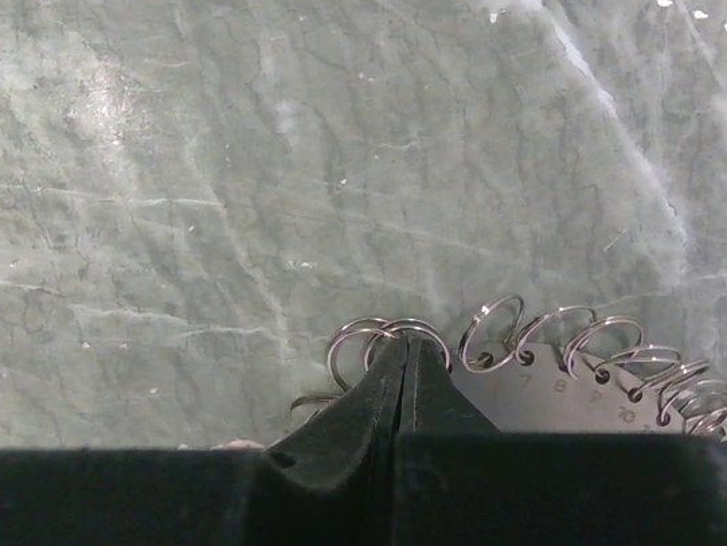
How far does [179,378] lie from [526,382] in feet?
0.305

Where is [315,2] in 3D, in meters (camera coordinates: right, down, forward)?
(-0.011, -0.062, 0.137)

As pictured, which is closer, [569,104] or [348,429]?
[348,429]

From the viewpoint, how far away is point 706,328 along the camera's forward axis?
0.157 metres

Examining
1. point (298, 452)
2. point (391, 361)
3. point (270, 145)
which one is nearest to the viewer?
point (298, 452)

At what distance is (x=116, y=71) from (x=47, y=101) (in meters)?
0.017

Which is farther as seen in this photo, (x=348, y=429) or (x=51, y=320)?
(x=51, y=320)

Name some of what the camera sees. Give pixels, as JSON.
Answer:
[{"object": "keyring", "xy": [586, 389]}]

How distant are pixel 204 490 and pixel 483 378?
5.26 inches

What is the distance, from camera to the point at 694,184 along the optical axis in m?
0.148

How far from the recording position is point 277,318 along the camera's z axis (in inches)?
6.06

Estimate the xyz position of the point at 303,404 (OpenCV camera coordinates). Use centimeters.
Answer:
(-1.6, 3.5, 15.9)

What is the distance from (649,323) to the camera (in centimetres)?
15.6

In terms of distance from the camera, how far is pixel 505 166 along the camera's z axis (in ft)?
0.479

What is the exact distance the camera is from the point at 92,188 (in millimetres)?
146

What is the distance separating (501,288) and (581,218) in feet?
0.092

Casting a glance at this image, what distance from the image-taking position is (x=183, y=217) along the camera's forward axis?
0.148 m

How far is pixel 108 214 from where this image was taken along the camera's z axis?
147mm
